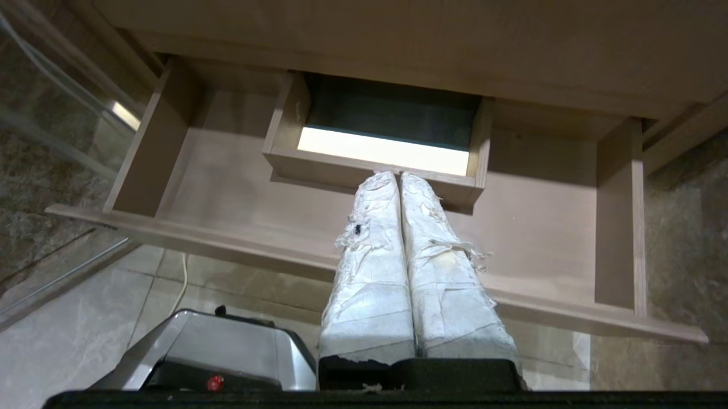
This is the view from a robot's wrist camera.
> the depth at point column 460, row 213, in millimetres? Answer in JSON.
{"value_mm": 715}
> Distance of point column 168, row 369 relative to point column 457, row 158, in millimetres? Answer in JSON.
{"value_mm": 686}
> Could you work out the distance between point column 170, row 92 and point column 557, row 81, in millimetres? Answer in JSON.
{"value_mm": 699}
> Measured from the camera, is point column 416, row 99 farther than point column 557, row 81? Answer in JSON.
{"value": true}
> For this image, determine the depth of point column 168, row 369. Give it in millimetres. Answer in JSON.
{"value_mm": 655}
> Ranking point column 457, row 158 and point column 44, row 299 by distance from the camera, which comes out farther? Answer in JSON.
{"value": "point column 44, row 299"}
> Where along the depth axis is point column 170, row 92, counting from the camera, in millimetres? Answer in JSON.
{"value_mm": 729}
